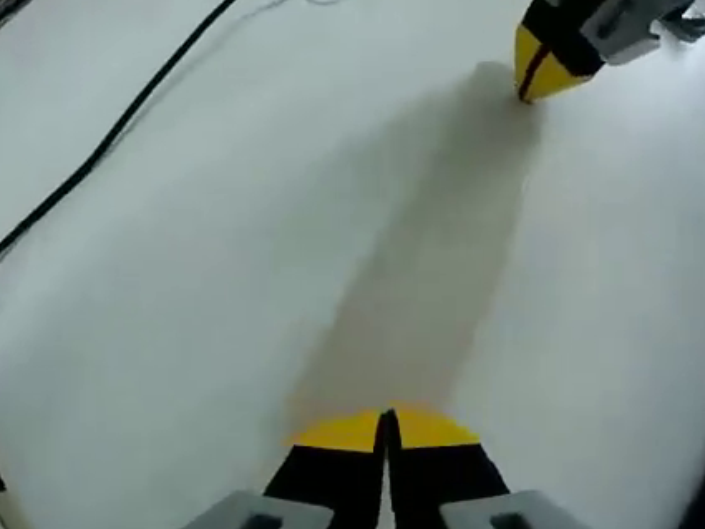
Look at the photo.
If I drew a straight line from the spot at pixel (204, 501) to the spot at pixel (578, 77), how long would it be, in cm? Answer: approx. 28.8 cm
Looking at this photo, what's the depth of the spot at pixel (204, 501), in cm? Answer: approx. 13.5 cm
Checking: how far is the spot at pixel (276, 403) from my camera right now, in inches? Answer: approx. 6.0 in
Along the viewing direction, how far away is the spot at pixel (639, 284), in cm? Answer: approx. 17.9 cm
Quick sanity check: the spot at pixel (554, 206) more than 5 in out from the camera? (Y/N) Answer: Y
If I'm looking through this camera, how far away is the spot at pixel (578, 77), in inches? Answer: approx. 5.3 in
